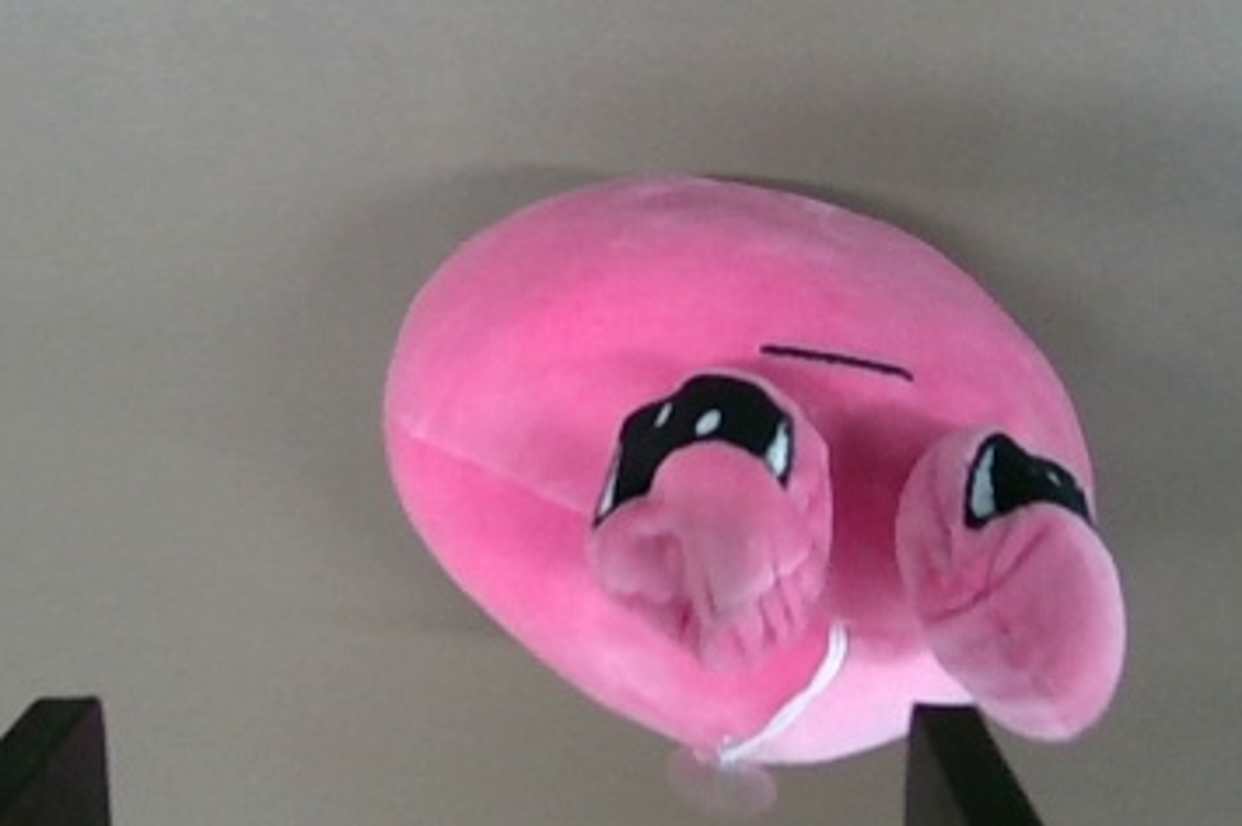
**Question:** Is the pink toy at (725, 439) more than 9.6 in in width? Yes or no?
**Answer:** no

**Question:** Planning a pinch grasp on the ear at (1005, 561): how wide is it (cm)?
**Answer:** 3.8

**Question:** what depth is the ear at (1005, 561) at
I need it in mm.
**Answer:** 255

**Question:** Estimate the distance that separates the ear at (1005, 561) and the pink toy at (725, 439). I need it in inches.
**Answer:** 2.3

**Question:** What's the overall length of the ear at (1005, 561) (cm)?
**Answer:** 6.1

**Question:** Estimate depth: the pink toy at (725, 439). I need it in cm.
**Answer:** 25.8

